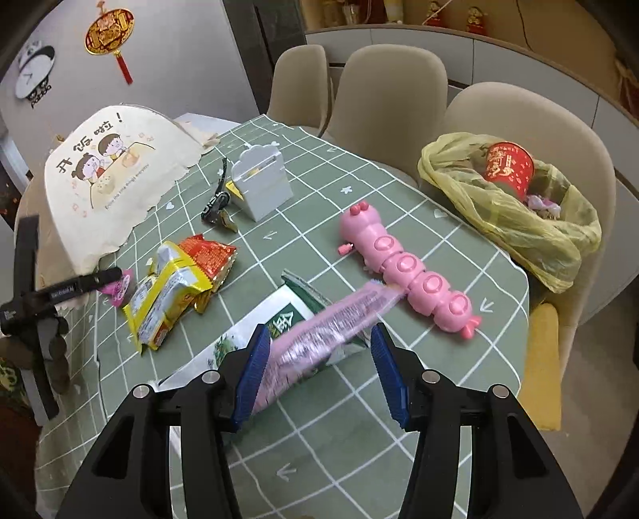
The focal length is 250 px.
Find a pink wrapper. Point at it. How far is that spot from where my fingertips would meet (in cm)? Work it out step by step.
Where the fingertips would meet: at (321, 335), depth ≈ 12.9 cm
Pink wrapper: at (309, 343), depth ≈ 13.8 cm
Forward = object depth − fingertip depth = 13.8 − 12.9 = 0.9 cm
Right of the fingertips ≈ -0.7 cm
Down from the fingertips ≈ 0.7 cm
Total distance = √(forward² + right² + down²) = √(0.9² + (-0.7)² + 0.7²) = 1.3 cm
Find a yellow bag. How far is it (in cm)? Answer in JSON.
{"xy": [464, 155], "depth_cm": 24.7}
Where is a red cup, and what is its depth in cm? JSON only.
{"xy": [509, 163], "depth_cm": 20.8}
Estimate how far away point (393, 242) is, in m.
0.193
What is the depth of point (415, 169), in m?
0.774
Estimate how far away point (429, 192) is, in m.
0.256
